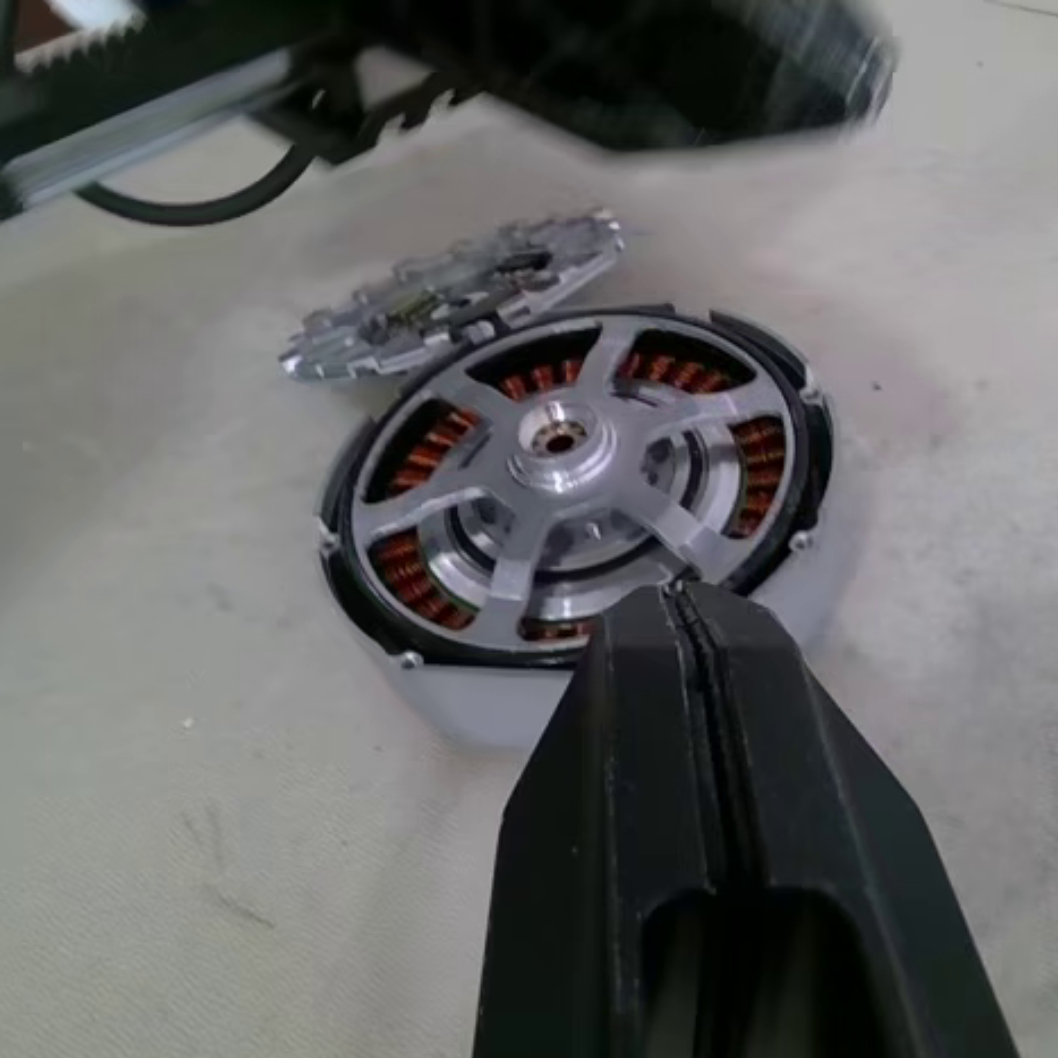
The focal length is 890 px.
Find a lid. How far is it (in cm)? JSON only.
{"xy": [456, 288], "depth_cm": 19.3}
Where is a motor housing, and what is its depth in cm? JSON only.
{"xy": [569, 515], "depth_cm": 14.1}
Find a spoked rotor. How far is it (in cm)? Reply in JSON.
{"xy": [556, 442], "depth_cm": 15.9}
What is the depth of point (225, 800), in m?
0.153
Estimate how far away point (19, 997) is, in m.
0.140
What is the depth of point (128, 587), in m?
0.191
